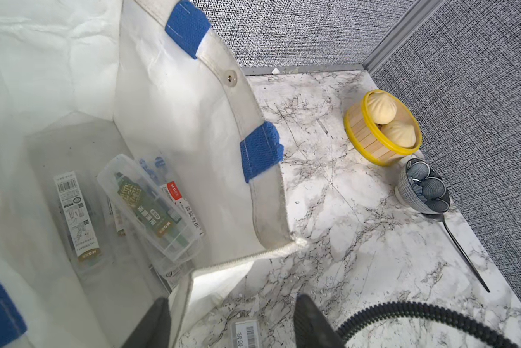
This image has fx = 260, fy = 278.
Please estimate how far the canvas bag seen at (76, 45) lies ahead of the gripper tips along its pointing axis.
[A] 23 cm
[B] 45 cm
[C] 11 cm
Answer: [A]
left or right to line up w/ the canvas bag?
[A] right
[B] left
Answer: [B]
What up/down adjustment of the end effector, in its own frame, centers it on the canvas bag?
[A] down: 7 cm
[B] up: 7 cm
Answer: [B]
